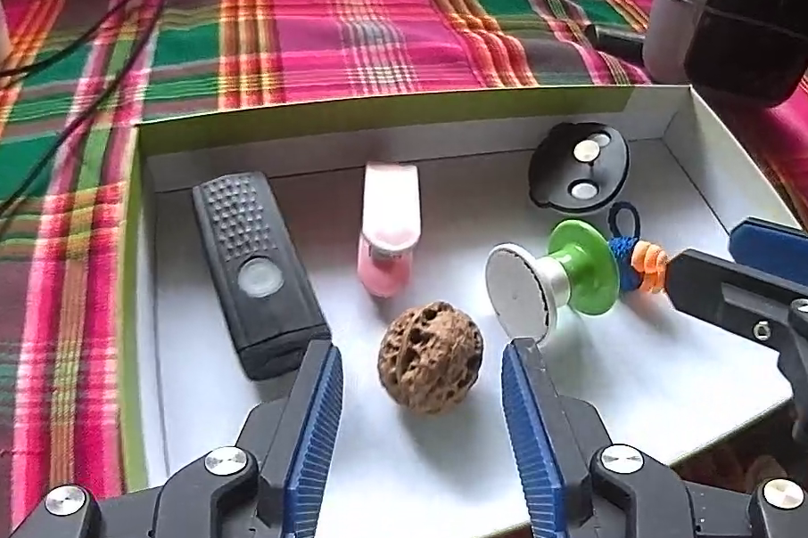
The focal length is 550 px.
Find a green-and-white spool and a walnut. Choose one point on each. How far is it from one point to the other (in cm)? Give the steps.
Green-and-white spool: at (554, 277), depth ~ 16.2 cm
Walnut: at (431, 356), depth ~ 13.9 cm
Difference in the image plane ~ 4.2 cm
Depth difference = 16.2 - 13.9 = 2.3 cm
Total distance = sqrt(difference in the image plane**2 + depth difference**2) = sqrt(4.2**2 + 2.3**2) = 4.8 cm
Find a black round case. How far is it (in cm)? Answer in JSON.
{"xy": [580, 169], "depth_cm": 20.9}
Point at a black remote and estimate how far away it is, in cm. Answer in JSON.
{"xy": [257, 274], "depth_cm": 15.2}
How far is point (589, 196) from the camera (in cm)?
20.2
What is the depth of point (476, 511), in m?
0.14
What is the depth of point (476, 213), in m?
0.21
